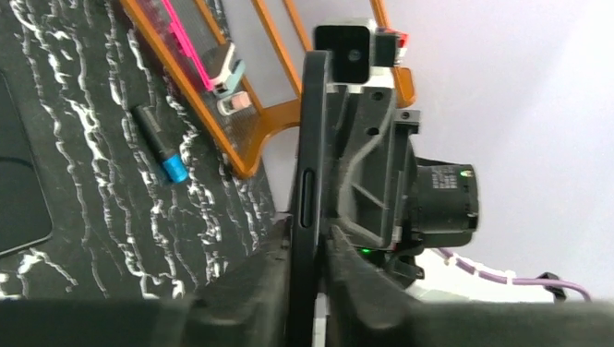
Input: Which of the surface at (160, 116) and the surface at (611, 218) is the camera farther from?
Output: the surface at (611, 218)
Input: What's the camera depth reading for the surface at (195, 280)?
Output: 51.9 cm
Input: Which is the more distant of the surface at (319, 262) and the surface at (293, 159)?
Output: the surface at (293, 159)
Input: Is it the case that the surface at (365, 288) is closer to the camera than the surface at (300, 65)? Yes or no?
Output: yes
